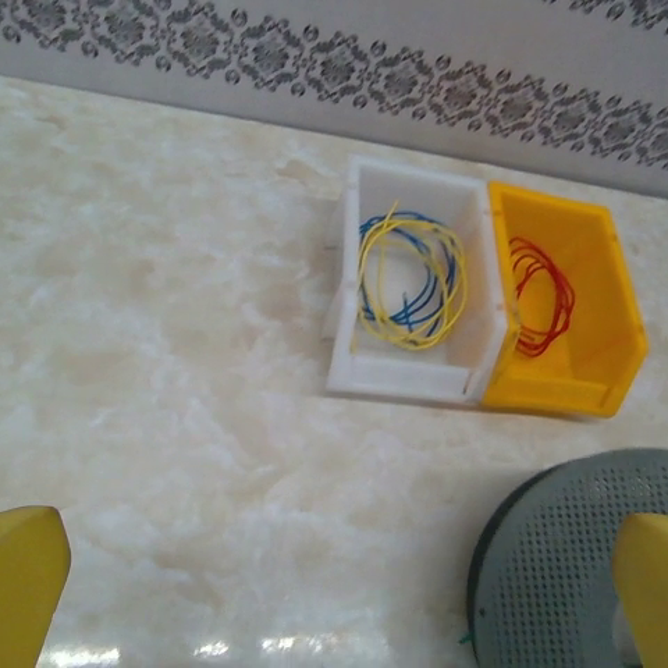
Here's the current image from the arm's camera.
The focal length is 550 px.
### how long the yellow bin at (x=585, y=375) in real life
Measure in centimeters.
It comes to about 18 cm.

